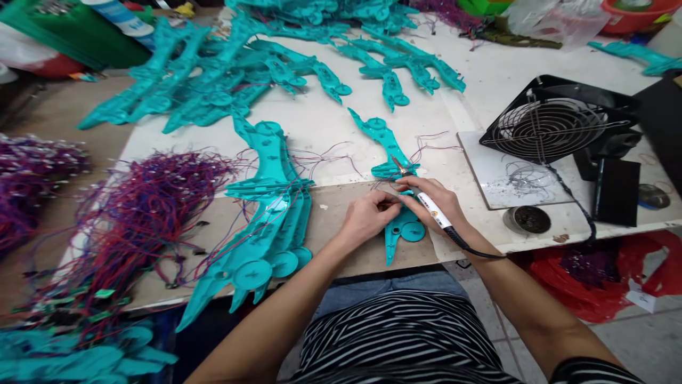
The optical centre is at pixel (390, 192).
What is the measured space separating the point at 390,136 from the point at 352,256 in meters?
0.327

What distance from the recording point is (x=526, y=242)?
301mm

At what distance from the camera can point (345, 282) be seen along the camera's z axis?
35.4 centimetres

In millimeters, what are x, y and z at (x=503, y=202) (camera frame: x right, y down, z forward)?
(216, 25, 322)

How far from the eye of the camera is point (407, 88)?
1.485 ft

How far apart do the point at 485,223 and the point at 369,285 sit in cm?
28.9

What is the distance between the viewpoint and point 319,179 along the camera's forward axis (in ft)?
1.109

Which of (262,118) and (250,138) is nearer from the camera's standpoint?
(250,138)

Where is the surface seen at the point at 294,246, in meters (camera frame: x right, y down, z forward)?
(-0.155, 0.115, 0.273)

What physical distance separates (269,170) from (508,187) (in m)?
0.440

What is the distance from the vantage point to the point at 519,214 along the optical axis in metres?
0.307

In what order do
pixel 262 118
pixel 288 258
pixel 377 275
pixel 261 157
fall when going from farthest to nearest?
pixel 262 118 > pixel 377 275 > pixel 261 157 > pixel 288 258

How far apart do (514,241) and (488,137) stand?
0.270m

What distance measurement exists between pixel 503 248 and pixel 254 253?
38.9 centimetres

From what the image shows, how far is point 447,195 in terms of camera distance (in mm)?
220

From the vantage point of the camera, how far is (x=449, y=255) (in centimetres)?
28.8

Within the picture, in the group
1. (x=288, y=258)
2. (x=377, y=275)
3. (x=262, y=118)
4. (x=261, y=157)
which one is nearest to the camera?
(x=288, y=258)

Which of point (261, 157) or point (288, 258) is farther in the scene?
point (261, 157)

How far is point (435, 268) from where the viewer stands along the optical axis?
0.440 m

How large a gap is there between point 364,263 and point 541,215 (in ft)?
1.077

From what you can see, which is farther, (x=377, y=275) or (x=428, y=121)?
(x=428, y=121)

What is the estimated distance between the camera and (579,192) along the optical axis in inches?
13.44

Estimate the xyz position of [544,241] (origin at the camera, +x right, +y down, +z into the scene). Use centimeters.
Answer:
(27.7, 11.6, 30.3)
